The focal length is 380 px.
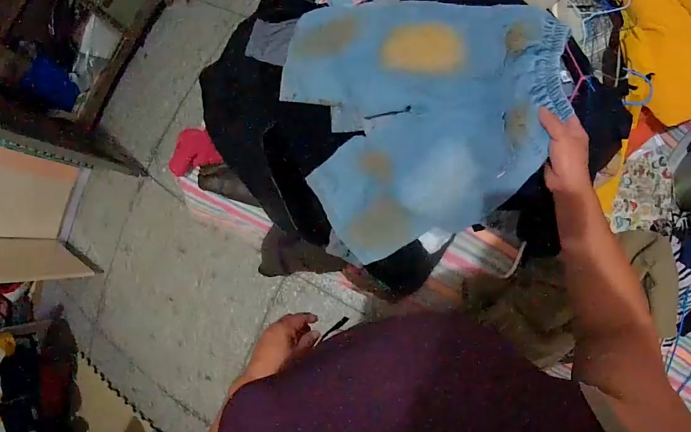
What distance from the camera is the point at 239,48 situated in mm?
785

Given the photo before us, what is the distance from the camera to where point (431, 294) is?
80.3 cm

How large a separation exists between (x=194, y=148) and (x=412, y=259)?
0.558 meters

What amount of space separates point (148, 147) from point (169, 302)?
25.69 inches

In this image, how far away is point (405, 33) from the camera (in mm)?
666

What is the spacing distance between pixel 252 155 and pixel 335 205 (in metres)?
0.213

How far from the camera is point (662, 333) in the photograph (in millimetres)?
638

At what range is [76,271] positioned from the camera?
4.810ft

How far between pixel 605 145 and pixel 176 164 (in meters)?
0.908

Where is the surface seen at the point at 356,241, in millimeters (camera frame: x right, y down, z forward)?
(21, 51, 788)

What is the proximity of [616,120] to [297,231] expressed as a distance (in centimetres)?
66.8

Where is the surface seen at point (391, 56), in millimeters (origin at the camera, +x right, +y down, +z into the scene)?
(76, -302, 678)

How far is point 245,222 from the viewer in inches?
36.42

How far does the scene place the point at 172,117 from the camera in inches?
60.13

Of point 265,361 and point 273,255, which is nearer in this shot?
point 265,361

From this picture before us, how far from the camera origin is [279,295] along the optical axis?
53.91 inches

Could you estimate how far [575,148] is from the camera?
1.387 ft

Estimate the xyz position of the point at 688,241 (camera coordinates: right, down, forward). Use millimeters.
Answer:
(776, 51, 616)

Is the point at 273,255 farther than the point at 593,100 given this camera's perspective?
Yes

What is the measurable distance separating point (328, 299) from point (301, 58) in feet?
2.783
